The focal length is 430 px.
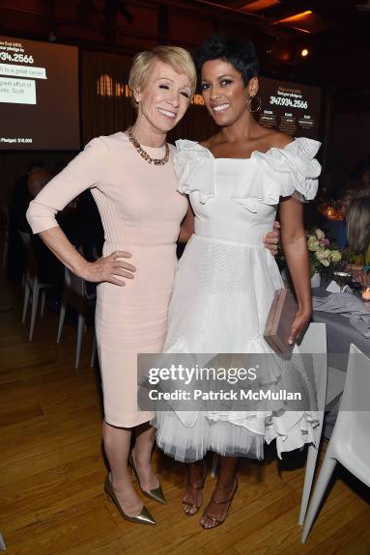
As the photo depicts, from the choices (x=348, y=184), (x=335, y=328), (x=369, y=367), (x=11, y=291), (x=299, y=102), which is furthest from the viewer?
(x=299, y=102)

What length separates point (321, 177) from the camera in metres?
10.6

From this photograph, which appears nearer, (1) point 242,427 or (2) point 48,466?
(1) point 242,427

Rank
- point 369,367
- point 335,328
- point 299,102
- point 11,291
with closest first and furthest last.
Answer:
1. point 369,367
2. point 335,328
3. point 11,291
4. point 299,102

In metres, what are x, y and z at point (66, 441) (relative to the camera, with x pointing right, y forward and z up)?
(-0.78, 2.85, -1.08)

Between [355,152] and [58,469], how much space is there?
11665 millimetres

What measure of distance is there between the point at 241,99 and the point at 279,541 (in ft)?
6.76

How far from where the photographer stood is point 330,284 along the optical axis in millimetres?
3002

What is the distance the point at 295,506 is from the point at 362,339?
0.98m

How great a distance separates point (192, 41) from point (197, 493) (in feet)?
33.2

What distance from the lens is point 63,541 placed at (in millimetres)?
2086

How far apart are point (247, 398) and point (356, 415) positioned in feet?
1.53

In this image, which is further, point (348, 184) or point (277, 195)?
point (348, 184)

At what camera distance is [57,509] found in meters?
2.29

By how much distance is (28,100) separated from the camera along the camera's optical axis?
24.6 ft

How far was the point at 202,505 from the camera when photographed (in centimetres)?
234

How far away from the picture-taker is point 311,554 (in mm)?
2048

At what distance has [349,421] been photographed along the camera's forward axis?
1.84 meters

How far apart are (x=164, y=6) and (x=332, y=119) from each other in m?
5.23

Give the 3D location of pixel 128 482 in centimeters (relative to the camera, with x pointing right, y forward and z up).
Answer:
(-29, 220, -104)

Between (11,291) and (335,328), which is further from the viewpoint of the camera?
(11,291)

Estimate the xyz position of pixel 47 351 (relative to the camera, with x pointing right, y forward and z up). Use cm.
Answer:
(-133, 420, -72)

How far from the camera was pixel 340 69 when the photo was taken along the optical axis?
11.3 m
